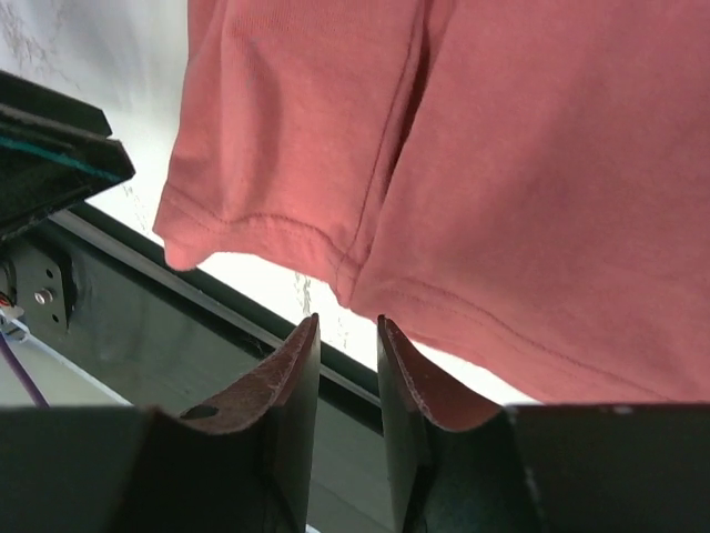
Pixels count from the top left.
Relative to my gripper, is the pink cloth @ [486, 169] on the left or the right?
Right, I think.
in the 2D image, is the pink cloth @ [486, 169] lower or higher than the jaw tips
In the 2D image, the pink cloth @ [486, 169] appears higher than the jaw tips.
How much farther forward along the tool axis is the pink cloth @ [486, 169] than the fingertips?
Roughly 0.030 m.
